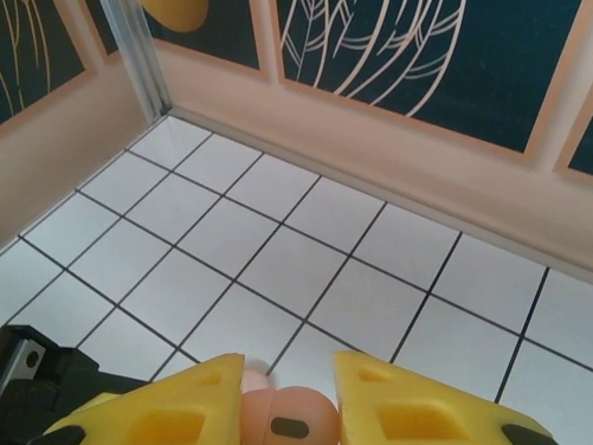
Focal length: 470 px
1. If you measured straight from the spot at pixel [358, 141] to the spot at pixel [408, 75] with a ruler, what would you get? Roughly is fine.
approximately 13cm
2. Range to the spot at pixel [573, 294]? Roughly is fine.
approximately 51cm
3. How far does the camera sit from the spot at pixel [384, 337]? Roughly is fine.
approximately 50cm
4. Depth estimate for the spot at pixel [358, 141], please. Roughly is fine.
approximately 62cm
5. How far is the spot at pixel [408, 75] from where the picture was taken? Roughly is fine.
approximately 51cm
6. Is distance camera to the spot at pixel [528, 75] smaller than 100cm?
yes
